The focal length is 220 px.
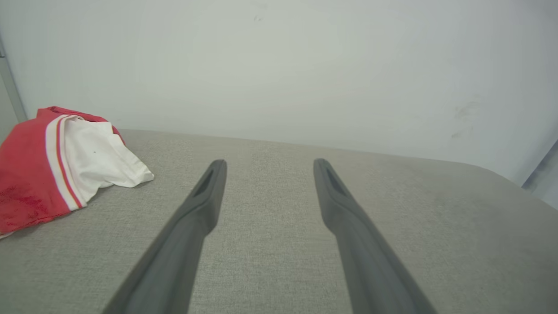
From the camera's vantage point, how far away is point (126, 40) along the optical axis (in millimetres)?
530

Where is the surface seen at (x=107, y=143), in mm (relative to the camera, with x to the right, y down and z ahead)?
(-228, -18, 286)

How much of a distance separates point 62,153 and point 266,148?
31.5 cm

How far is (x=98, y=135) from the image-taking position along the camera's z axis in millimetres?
291

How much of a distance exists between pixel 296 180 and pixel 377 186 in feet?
0.49

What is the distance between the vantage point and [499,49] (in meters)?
0.64

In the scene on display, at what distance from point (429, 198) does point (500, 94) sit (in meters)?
0.67

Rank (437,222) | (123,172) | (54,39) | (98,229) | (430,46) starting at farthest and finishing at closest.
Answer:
(430,46) > (54,39) > (437,222) > (123,172) > (98,229)

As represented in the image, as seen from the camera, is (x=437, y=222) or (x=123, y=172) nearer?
(x=123, y=172)

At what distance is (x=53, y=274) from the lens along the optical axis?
0.18 meters

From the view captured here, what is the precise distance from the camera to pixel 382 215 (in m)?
0.32

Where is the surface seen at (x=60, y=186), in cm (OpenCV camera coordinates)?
(-25.2, 3.4, 24.3)

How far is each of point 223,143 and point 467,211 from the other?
455 millimetres

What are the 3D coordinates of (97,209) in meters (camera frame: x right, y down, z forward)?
(-0.210, 0.061, 0.249)

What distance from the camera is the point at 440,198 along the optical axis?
385mm

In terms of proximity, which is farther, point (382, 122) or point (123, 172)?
point (382, 122)

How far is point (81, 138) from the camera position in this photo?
28.5 cm

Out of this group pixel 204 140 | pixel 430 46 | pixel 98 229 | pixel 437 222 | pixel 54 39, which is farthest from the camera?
pixel 430 46

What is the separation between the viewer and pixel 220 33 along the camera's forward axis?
0.55 meters

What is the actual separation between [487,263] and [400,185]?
164 mm

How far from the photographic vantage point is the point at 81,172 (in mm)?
256

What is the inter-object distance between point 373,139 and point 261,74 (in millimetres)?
431

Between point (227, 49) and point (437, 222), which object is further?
point (227, 49)
